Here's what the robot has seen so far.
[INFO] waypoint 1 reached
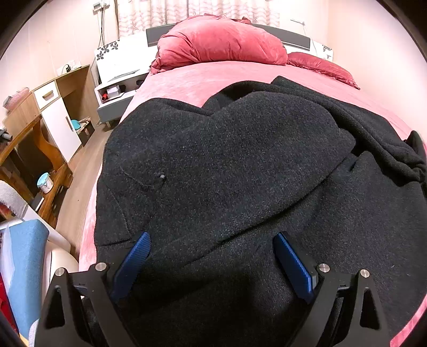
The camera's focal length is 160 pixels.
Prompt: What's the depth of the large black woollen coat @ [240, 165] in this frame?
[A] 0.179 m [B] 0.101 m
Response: B

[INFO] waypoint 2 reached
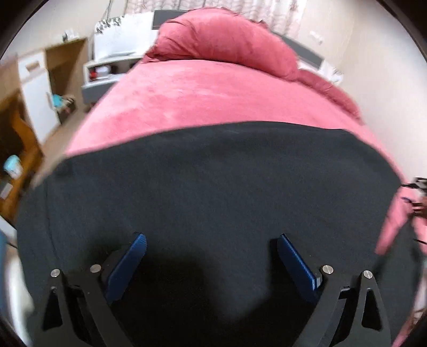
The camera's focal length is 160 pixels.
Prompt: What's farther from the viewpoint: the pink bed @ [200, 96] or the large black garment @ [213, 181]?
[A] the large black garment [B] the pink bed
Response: B

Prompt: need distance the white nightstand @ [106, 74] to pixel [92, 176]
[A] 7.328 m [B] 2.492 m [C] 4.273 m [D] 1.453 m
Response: D

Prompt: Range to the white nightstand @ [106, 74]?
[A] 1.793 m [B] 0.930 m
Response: B

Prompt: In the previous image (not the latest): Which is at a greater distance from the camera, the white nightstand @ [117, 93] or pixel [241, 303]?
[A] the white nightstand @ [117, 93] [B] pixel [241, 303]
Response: A

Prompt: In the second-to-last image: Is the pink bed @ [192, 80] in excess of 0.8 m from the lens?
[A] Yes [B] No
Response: B

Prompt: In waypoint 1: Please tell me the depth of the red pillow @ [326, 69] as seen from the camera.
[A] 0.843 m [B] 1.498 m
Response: A

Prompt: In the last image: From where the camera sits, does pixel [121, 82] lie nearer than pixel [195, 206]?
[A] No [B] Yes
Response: A

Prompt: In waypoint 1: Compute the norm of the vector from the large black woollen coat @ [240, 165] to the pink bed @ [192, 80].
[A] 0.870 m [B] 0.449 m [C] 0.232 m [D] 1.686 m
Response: B

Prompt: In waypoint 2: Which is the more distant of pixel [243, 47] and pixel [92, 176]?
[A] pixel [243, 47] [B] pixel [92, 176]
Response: A

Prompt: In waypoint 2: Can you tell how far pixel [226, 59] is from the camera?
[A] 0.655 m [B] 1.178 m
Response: A

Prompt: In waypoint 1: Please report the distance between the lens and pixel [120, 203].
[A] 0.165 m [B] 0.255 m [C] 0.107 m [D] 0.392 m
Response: C

